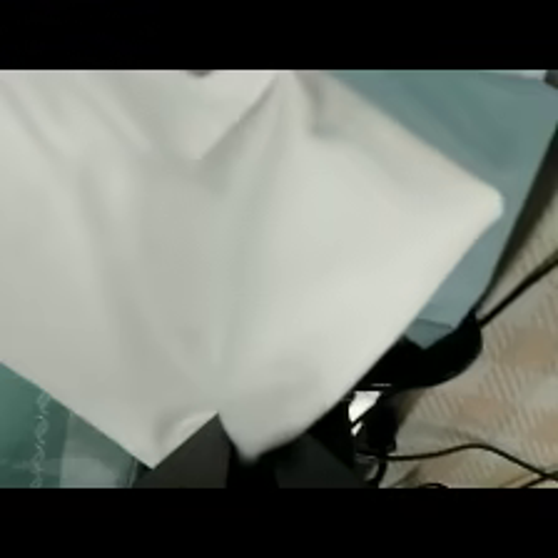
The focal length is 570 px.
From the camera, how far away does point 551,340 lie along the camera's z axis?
0.426 metres

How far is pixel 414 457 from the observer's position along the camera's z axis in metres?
0.496

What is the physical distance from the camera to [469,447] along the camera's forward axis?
0.493 meters

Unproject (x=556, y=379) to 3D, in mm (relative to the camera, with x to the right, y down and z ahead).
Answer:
(246, 54, 448)

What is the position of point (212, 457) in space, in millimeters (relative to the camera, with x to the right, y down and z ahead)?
(-8, 39, 150)

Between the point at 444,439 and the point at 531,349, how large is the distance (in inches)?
4.22

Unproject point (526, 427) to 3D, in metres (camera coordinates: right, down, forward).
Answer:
(0.238, 0.098, 0.479)

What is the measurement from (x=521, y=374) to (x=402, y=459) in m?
0.123

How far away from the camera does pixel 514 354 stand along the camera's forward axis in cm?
43.4

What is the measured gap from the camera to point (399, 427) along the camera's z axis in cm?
47.6

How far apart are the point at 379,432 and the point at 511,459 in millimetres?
129

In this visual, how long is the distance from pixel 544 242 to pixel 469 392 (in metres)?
0.134

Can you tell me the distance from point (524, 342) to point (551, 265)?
6.6 cm

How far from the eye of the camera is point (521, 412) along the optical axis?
18.43 inches

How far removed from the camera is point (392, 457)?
1.617 feet

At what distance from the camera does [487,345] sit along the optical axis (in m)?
0.428

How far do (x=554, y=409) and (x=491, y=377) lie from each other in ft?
0.225

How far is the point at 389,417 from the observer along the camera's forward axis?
46.7 cm
